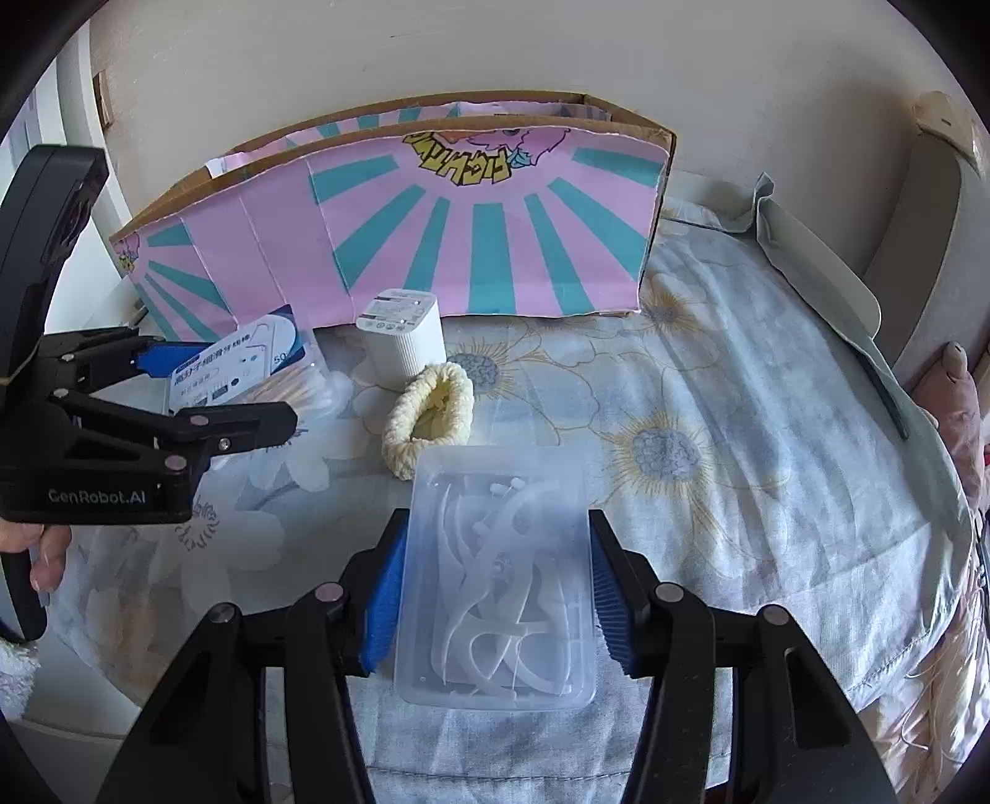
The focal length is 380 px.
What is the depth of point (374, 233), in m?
0.147
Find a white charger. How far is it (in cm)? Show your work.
Location: (402, 346)
Endpoints: (366, 351), (440, 322)
Span in pixels = sqrt((440 - 366)^2 + (351 - 322)^2) = 79 px
Actual span ≈ 3.2 cm
Depth = focal length * actual span / span in pixels = 380 * 3.2 / 79 = 15.4 cm
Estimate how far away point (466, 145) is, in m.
0.117
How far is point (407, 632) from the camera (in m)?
0.096
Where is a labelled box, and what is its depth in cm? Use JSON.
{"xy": [248, 365], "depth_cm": 13.7}
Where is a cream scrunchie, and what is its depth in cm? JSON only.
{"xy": [427, 415], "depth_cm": 14.9}
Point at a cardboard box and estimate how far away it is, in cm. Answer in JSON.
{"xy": [433, 234], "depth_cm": 15.0}
